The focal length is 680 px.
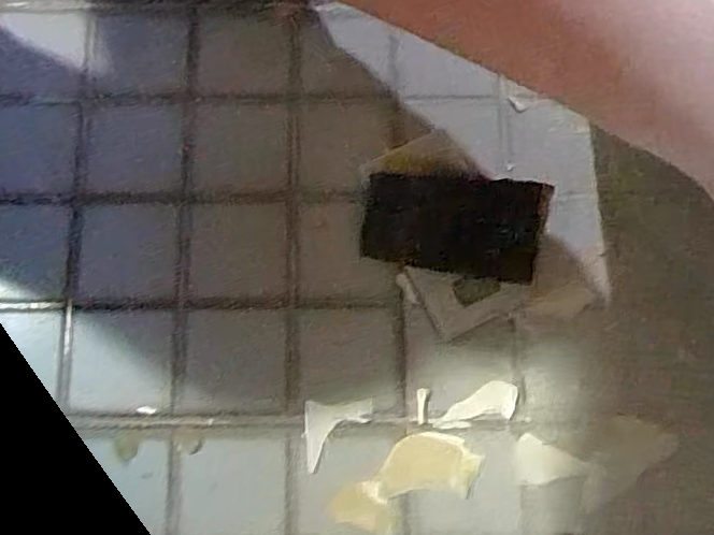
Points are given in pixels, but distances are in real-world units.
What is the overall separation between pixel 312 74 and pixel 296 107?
29 mm

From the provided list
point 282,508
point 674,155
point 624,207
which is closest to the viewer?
point 674,155

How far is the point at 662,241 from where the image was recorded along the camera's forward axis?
47.2 cm

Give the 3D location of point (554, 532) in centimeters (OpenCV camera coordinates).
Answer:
(12.4, 16.6, 42.6)

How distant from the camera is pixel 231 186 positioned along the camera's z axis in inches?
18.33

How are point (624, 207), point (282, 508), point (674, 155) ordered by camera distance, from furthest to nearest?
point (624, 207) → point (282, 508) → point (674, 155)

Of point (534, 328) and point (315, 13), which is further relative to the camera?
point (315, 13)

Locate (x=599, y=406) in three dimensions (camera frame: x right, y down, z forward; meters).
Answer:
(0.159, 0.091, 0.445)

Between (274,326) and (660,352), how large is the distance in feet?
0.848

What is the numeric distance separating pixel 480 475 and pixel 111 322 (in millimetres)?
256

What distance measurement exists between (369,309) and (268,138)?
0.139 m

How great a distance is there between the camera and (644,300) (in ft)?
1.521

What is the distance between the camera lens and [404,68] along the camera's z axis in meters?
0.489

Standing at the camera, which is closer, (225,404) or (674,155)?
(674,155)

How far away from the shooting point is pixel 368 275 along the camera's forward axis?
460mm

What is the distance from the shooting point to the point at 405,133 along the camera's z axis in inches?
18.69

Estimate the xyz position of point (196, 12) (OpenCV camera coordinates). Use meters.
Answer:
(-0.118, -0.188, 0.501)

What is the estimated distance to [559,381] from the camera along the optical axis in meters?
0.448

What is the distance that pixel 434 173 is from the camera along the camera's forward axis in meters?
0.465

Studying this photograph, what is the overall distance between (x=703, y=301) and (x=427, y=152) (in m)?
0.214

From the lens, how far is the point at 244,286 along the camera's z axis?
1.494ft

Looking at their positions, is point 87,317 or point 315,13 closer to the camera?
point 87,317

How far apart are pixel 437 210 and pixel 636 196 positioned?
0.470 ft
